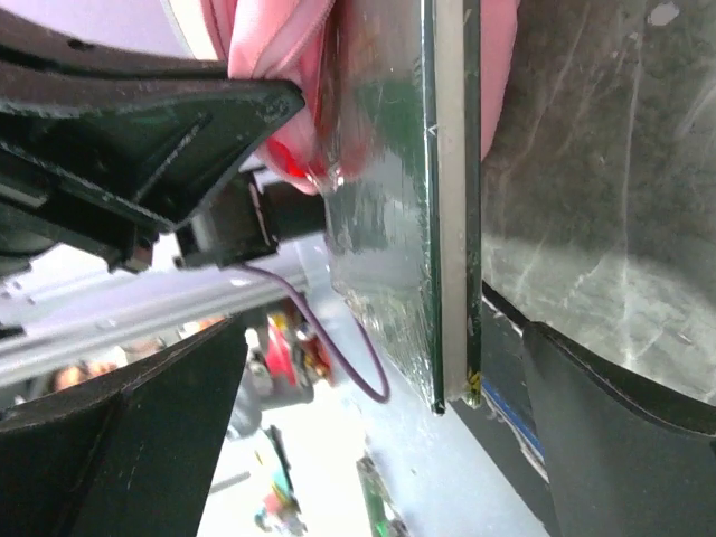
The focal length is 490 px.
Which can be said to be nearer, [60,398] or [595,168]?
[60,398]

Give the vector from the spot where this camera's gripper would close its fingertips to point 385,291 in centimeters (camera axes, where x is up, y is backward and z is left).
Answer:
(1.1, -1.0, -0.1)

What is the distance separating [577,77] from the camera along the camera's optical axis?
0.157m

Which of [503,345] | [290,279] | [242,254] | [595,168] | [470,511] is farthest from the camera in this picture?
[290,279]

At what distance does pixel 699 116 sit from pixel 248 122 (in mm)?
159

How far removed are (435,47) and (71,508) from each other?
0.348ft

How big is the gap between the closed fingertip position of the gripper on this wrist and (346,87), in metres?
0.086

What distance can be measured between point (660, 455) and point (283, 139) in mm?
189

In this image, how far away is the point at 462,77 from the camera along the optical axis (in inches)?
4.17

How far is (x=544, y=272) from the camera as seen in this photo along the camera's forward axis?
20.5cm

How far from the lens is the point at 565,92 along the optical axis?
6.46 inches

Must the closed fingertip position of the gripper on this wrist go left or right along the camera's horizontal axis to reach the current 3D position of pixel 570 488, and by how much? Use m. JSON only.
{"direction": "right", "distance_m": 0.038}

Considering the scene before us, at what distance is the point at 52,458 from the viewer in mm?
71

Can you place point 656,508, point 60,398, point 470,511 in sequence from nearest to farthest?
point 656,508
point 60,398
point 470,511

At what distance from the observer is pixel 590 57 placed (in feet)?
0.489

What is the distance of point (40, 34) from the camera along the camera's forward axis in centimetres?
18.6

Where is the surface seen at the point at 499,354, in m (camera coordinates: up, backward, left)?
(-0.048, -0.265, -0.079)

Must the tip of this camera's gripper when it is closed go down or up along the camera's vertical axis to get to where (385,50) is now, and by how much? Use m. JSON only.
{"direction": "up", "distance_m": 0.076}

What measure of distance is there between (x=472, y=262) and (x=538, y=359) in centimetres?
3.5

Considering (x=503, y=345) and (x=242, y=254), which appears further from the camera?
(x=242, y=254)

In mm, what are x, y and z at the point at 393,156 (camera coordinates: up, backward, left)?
(31, -132, -10)

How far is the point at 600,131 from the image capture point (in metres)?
0.154

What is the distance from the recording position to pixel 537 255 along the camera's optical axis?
0.678 ft

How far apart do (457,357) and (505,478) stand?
0.232 m

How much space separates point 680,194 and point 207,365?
0.138 metres

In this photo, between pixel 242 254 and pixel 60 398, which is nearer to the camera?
pixel 60 398

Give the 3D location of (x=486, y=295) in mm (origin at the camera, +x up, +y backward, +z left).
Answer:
(-15, -262, -71)
